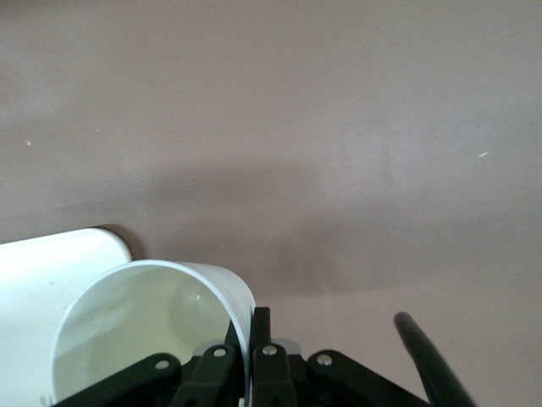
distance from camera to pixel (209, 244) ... 0.282 m
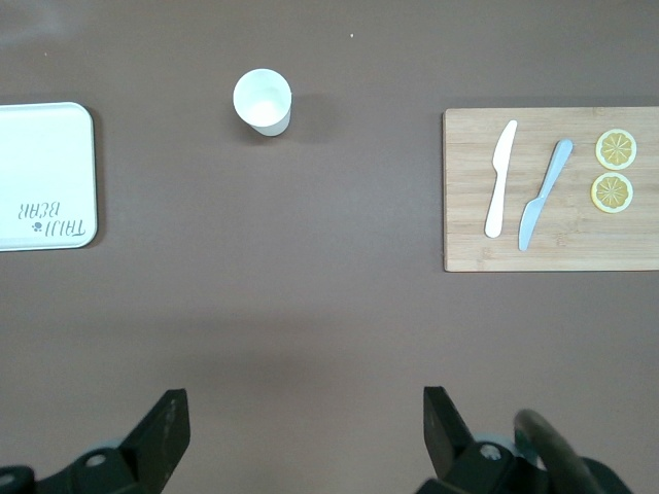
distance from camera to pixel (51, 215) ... 0.603 m
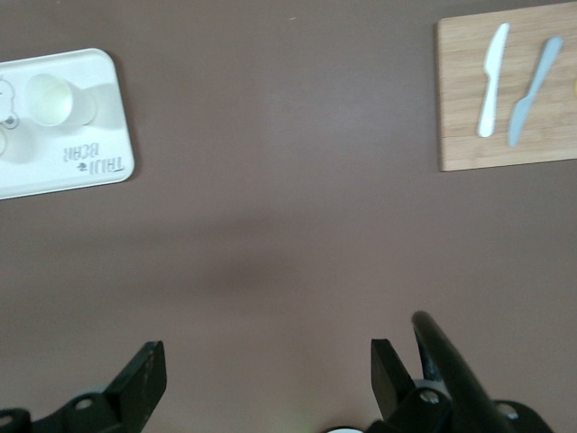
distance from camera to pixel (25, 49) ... 0.580 m
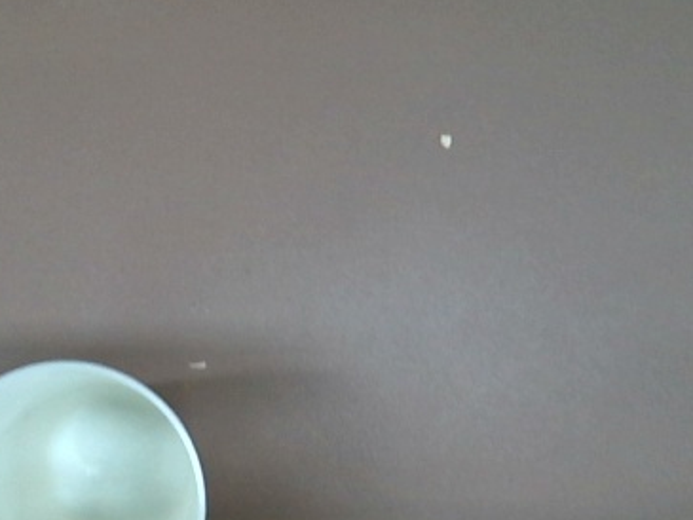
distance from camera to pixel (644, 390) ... 0.284 m
